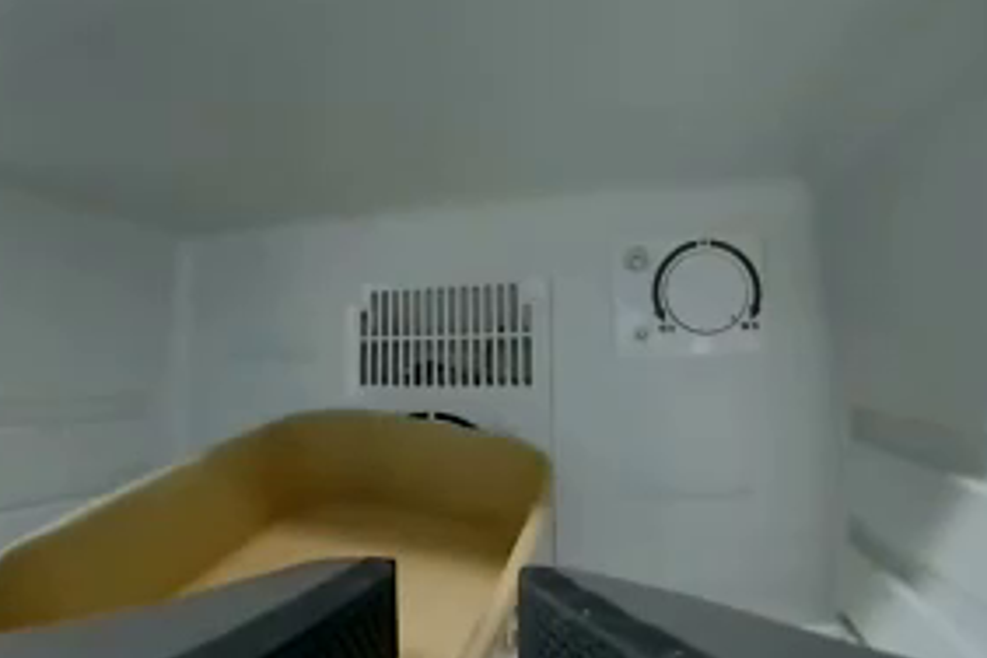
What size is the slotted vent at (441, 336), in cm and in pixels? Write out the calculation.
Physical size ≈ 8.9 cm
Endpoints: (358, 336), (533, 336)
Apparent size = 533 − 358 = 175 px
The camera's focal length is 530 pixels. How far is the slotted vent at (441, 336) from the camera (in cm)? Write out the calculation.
Depth = focal length × physical size / apparent size = 530 × 8.9 / 175 = 27.0 cm
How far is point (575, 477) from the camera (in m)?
0.23
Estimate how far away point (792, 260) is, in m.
0.20
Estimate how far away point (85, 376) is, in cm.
25.0
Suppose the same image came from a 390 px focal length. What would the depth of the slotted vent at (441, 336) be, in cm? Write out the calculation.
Depth = focal length × physical size / apparent size = 390 × 8.9 / 175 = 19.8 cm
